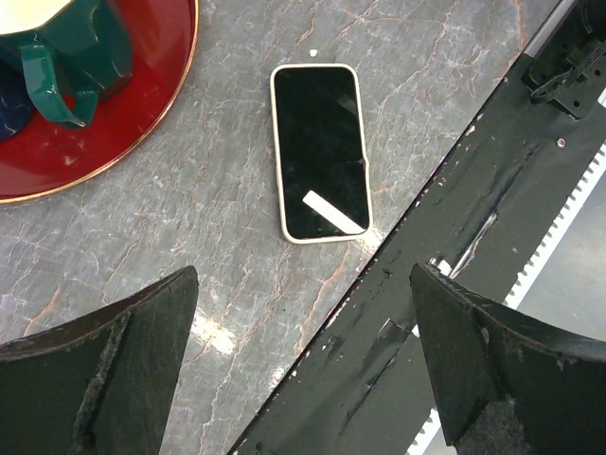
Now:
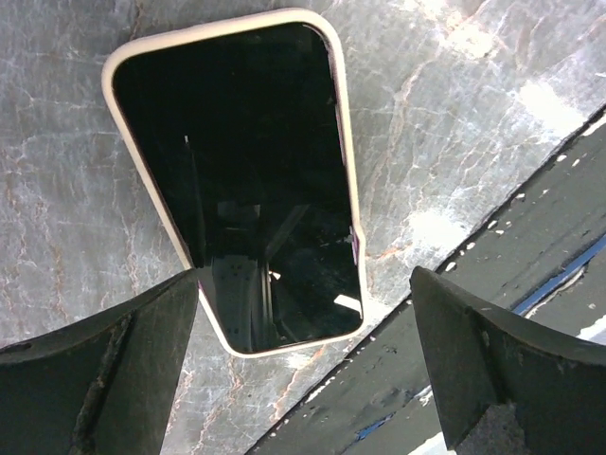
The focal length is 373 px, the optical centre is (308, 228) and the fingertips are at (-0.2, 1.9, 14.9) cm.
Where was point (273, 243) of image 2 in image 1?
[323, 157]
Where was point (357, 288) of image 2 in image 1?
[365, 196]
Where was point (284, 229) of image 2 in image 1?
[329, 150]
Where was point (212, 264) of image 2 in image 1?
[291, 164]
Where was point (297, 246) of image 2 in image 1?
[334, 161]
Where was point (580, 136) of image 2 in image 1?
[464, 135]
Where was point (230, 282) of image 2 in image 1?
[298, 176]
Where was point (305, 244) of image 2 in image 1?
[338, 160]
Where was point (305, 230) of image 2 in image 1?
[339, 152]
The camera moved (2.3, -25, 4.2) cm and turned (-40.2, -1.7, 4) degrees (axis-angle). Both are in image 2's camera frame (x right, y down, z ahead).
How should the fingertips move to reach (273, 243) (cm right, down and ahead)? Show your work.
Match in image 1: (323, 157)
Lens distortion: small
With the camera's turn undone = (323, 157) rotated by (40.2, 1.7, -4) degrees = (325, -235)
Shift in y = -235 - 243 = -478 px
Pixels from centre = -235 - 228 = -463 px
Depth = (focal length * move down - pixels from centre * move ahead) / shift = (373 * (-25) - (-463) * 4.2) / (-478) = (-9325 - (-1944.6)) / (-478) = -7380.4 / (-478) = 15.4 cm
Right of the camera = (x - centre x) * depth / focal length = (273 - 308) * 15.4 / 373 = -1.4 cm
Down from the camera = (y - centre y) * depth / focal length = (243 - 228) * 15.4 / 373 = 0.6 cm
From the fingertips = (right, down, depth) - fingertips = (-1.4, 0.6, 15.4) - (-0.2, 1.9, 14.9) = (-1.2, -1.3, 0.5) cm
Is that point where the fingertips would close? maybe
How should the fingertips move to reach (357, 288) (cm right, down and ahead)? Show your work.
Match in image 1: (365, 196)
Lens distortion: small
With the camera's turn undone = (365, 196) rotated by (40.2, 1.7, -4) degrees = (388, -155)
Shift in y = -155 - 288 = -443 px
Pixels from centre = -155 - 228 = -383 px
Depth = (focal length * move down - pixels from centre * move ahead) / shift = (373 * (-25) - (-383) * 4.2) / (-443) = (-9325 - (-1608.6)) / (-443) = -7716.4 / (-443) = 17.4 cm
Right of the camera = (x - centre x) * depth / focal length = (357 - 308) * 17.4 / 373 = 2.3 cm
Down from the camera = (y - centre y) * depth / focal length = (288 - 228) * 17.4 / 373 = 2.8 cm
From the fingertips = (right, down, depth) - fingertips = (2.3, 2.8, 17.4) - (-0.2, 1.9, 14.9) = (2.5, 0.9, 2.5) cm
Is that point where the fingertips would close? no
